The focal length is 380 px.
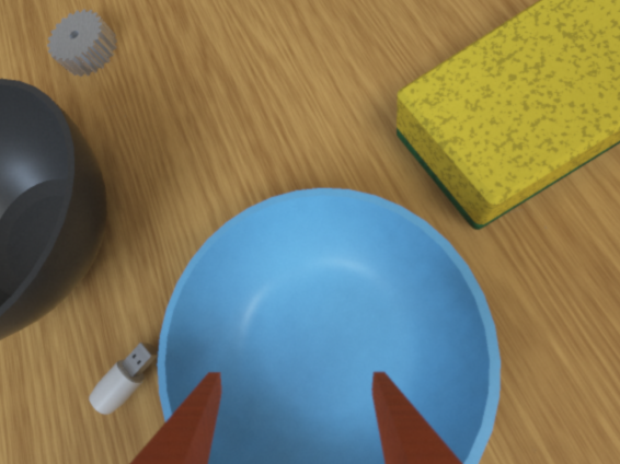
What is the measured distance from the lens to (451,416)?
121 millimetres

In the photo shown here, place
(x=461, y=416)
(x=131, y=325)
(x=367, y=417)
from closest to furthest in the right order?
(x=461, y=416) → (x=367, y=417) → (x=131, y=325)

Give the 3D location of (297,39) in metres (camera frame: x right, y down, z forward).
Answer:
(-0.007, -0.102, 0.203)

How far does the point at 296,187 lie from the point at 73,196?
9.0 cm

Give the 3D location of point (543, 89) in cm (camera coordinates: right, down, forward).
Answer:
(8.1, -5.0, 13.4)

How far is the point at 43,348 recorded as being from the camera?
0.180 meters

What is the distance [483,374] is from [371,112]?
12.2 centimetres

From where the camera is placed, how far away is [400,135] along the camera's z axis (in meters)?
0.169

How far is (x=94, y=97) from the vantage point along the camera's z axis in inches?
8.71

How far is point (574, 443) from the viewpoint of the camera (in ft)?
0.419

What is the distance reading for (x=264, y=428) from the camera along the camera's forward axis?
14.1 cm

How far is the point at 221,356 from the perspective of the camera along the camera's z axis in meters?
0.150

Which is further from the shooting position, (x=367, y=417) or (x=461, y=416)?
(x=367, y=417)

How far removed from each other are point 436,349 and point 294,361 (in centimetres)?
5.5

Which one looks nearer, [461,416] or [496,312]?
[461,416]

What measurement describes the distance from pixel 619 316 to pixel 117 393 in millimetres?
194

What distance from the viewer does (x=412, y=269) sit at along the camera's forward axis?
14.1 cm
